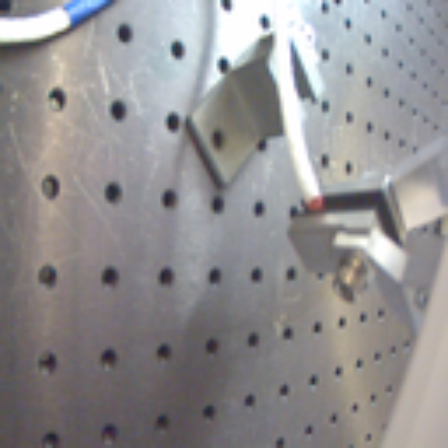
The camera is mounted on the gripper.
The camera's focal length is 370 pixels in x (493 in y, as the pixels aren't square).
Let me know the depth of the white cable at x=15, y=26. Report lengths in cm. roughly 11.1 centimetres
